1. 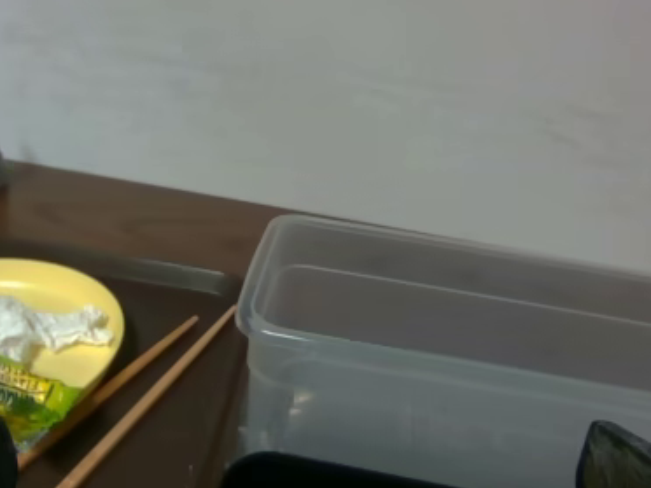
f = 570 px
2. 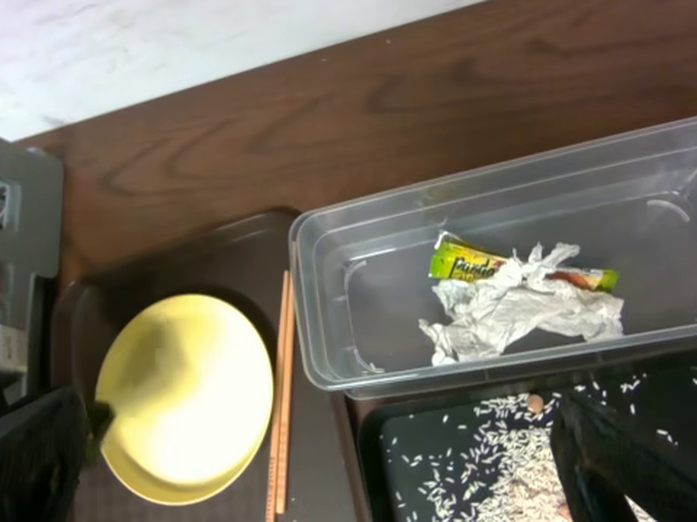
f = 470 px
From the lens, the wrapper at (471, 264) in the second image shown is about 0.391 m away.
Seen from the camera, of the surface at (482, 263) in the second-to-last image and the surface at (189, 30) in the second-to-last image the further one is the surface at (189, 30) in the second-to-last image.
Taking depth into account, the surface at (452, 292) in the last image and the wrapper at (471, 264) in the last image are 0.027 m apart.
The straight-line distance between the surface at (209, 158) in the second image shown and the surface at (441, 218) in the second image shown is 0.277 m.
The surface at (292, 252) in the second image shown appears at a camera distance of 0.347 m.
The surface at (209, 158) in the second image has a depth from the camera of 0.521 m.
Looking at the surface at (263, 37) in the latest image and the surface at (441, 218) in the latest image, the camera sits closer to the surface at (441, 218) in the latest image.
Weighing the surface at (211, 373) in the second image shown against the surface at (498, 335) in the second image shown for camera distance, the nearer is the surface at (498, 335) in the second image shown.
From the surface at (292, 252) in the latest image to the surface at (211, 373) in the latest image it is 0.169 m.
